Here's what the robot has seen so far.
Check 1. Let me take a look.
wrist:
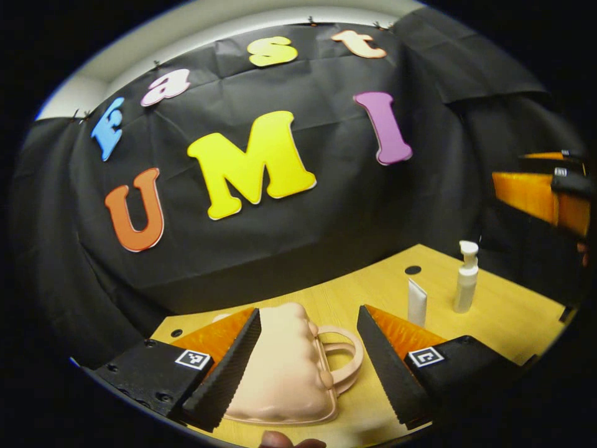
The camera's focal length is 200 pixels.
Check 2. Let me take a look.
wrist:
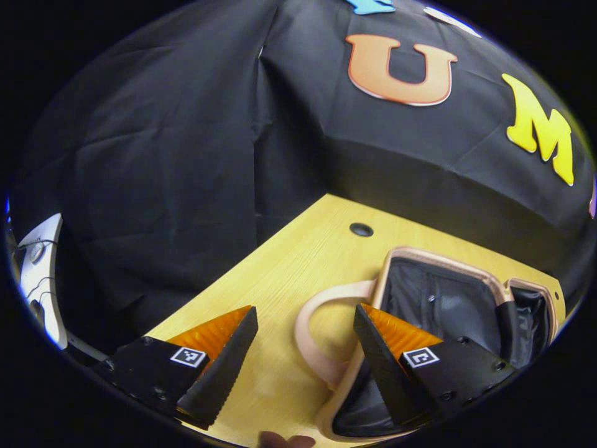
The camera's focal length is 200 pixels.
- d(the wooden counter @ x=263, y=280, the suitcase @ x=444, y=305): 217 mm.
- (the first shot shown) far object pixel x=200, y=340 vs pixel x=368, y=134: Pixel x=368, y=134.
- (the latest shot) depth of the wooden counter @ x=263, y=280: 214 mm.
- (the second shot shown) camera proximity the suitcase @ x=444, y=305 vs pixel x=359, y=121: The suitcase @ x=444, y=305.
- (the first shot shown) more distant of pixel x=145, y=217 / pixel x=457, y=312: Pixel x=145, y=217.
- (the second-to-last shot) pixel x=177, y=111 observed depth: 471 mm.
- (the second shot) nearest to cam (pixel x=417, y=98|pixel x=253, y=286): Pixel x=253, y=286.
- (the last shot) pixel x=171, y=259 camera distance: 504 mm.
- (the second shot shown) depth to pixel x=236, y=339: 91 mm.
